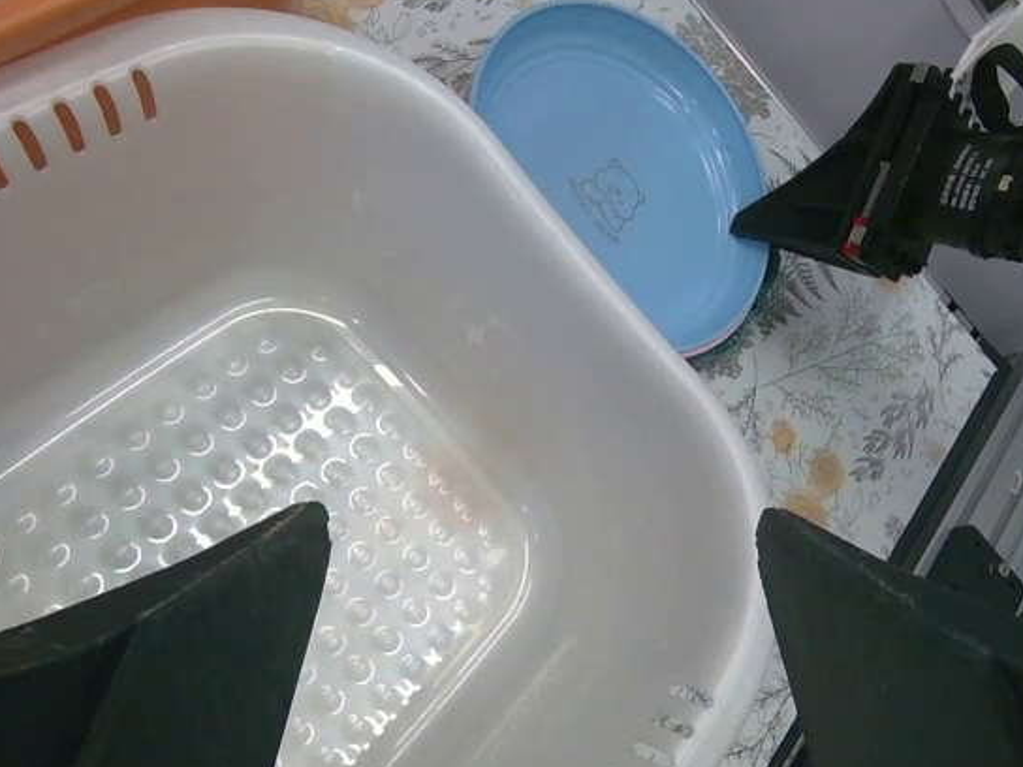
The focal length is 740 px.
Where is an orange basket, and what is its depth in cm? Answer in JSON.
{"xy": [38, 15], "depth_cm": 18.6}
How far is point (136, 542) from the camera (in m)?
0.31
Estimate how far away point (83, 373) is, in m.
0.31
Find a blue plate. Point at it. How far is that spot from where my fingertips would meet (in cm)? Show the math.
Where the fingertips would meet: at (540, 524), depth ~ 14.9 cm
Blue plate: at (619, 123), depth ~ 42.6 cm
Forward = object depth - fingertip depth = 42.6 - 14.9 = 27.7 cm
Right of the fingertips ~ 4.3 cm
Down from the fingertips ~ -19.9 cm
Straight-line distance = sqrt(forward**2 + right**2 + down**2) = sqrt(27.7**2 + 4.3**2 + (-19.9)**2) = 34.4 cm
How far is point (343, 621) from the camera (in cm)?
33.8
